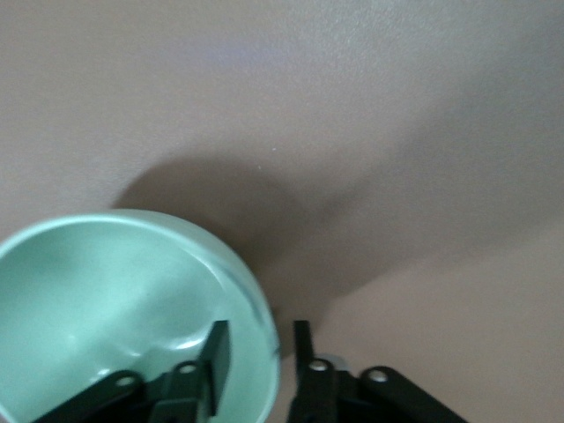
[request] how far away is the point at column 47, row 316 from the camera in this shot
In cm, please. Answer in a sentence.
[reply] The point at column 47, row 316 sits about 17.3 cm away.
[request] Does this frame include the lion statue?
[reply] No.
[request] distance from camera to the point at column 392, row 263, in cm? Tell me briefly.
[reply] Approximately 18.8 cm.
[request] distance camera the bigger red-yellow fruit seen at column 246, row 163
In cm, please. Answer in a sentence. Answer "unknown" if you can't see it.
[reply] unknown
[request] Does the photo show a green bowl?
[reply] Yes.
